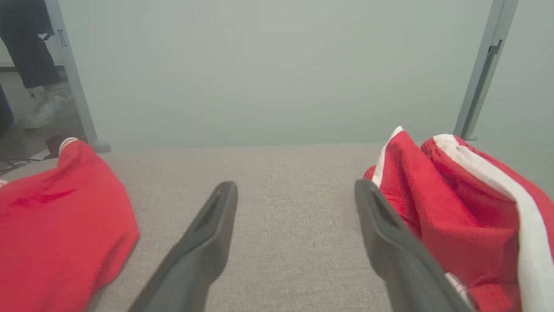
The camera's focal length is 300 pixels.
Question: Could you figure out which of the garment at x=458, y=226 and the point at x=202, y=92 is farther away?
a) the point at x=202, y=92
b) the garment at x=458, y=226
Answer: a)

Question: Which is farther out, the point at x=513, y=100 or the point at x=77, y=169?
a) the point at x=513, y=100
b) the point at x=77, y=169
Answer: a)

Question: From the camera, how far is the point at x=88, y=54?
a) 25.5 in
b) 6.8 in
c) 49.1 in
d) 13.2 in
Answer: a)

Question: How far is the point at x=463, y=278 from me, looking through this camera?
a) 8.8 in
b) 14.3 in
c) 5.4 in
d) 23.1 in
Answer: a)

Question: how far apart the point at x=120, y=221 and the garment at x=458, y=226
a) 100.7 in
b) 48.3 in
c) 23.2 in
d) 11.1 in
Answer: d)

